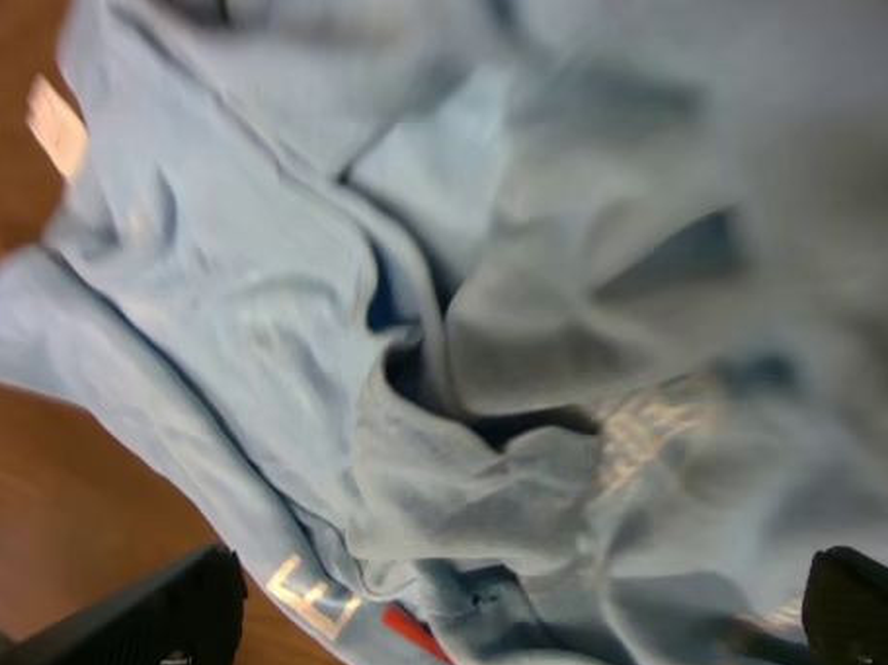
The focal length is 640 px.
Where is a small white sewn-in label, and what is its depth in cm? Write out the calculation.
Pixel: (57, 127)
Endpoints: (29, 91), (82, 161)
Size in the image = sqrt((82 - 29)**2 + (161 - 91)**2) = 88 px
True size ~ 2.8 cm
Distance from the camera = focal length * true size / size in the image = 640 * 2.8 / 88 = 20.4 cm
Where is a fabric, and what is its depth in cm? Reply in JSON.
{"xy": [592, 301], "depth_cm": 14.5}
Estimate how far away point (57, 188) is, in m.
0.227
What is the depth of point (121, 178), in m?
0.201
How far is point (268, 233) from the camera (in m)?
0.184
